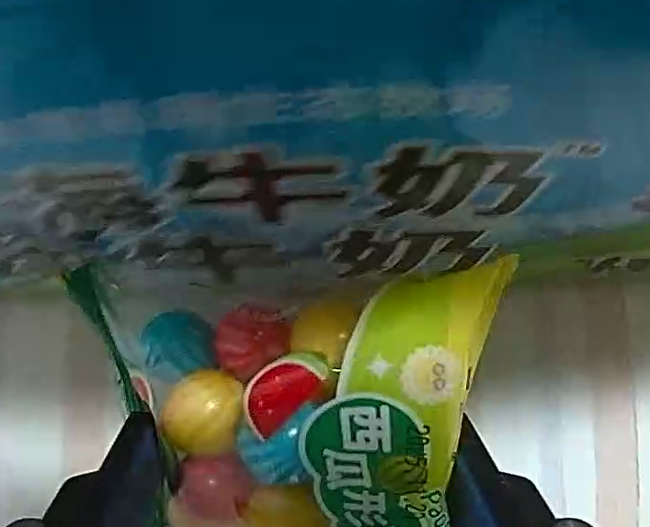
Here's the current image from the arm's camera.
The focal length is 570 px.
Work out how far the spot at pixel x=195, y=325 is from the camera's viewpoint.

10.4 cm

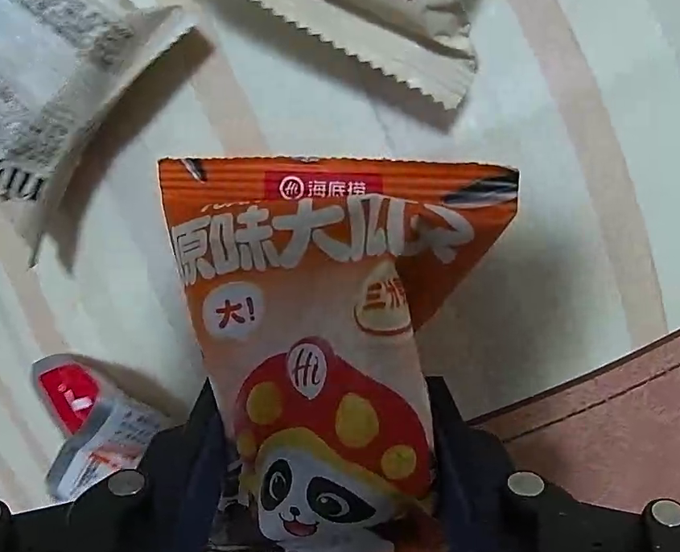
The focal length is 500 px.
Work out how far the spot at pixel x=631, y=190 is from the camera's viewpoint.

10.1 cm

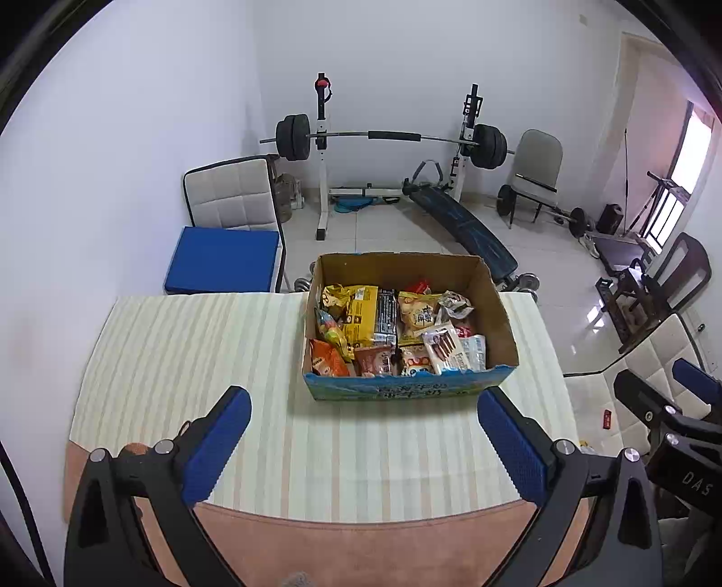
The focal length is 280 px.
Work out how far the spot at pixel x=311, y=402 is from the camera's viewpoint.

44.9 cm

